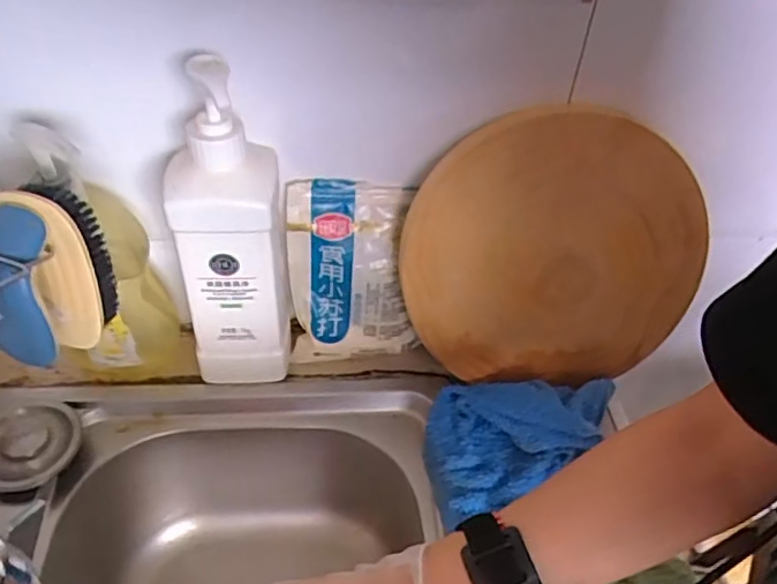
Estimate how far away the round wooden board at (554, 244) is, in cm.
53.8
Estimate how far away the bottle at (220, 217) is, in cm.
51.3
